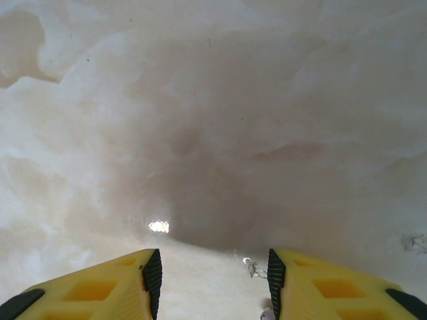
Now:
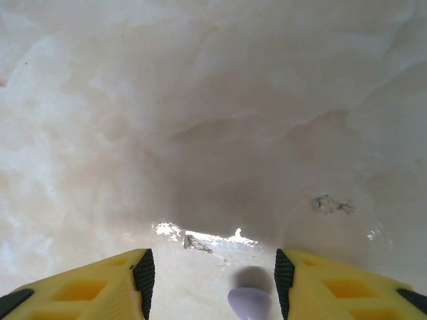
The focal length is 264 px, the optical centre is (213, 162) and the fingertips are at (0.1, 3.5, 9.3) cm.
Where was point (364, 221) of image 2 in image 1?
out of view
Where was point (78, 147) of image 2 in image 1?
[137, 156]
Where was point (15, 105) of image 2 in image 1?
[67, 104]
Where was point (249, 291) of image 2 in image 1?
out of view
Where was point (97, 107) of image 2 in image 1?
[166, 116]
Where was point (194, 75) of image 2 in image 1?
[289, 92]
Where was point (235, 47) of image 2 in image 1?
[343, 67]
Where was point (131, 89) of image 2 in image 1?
[211, 100]
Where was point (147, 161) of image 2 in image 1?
[217, 179]
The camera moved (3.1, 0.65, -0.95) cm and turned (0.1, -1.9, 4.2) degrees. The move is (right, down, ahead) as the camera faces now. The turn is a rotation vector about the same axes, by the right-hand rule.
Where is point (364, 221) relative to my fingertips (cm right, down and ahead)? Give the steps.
Same point in image 1: out of view, so can't triangulate
Estimated depth ≈ 8.7 cm
Right of the camera = (x − centre x) × depth / focal length = (364 − 213) × 8.7 / 264 = 5.0 cm
Down from the camera = (y − centre y) × depth / focal length = (221 − 162) × 8.7 / 264 = 1.9 cm
Offset = (right, down, depth) − fingertips = (5.0, 1.9, 8.7) − (0.1, 3.5, 9.3) = (4.9, -1.6, -0.6) cm
Would closing now pinch that exact spot? maybe
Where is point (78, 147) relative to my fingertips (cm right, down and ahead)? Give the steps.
Same point in image 1: (137, 156)
Lens distortion: small
With the camera's turn undone = (137, 156) rotated by (-0.1, 1.9, -4.2) degrees = (146, 162)
Disparity in x = 146 − 78 = 68 px
Pixels from centre = 146 − 213 = -67 px
Depth = (focal length × move right − pixels from centre × move ahead) / disparity = (264 × 3.1 − (-67) × (-0.95)) / 68 = (818.4 − 63.65) / 68 = 754.75 / 68 = 11.1 cm
Right of the camera = (x − centre x) × depth / focal length = (78 − 213) × 11.1 / 264 = -5.7 cm
Down from the camera = (y − centre y) × depth / focal length = (147 − 162) × 11.1 / 264 = -0.6 cm
Offset = (right, down, depth) − fingertips = (-5.7, -0.6, 11.1) − (0.1, 3.5, 9.3) = (-5.8, -4.1, 1.8) cm
Would closing now pinch that exact spot? no
